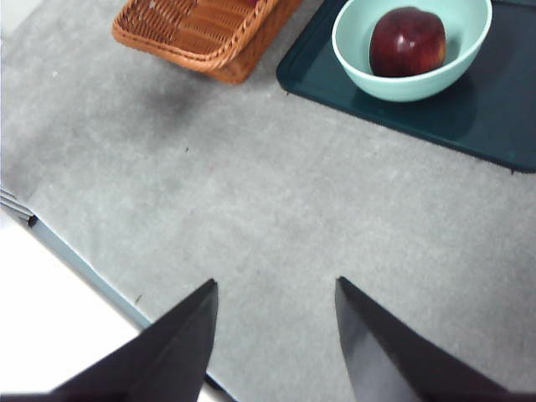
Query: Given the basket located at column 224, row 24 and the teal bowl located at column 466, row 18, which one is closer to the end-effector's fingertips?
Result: teal bowl
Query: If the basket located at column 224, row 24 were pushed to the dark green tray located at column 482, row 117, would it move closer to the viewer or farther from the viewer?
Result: closer
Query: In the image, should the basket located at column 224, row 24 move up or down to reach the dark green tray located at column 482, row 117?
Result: down
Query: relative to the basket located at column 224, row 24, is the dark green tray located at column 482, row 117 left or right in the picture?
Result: right
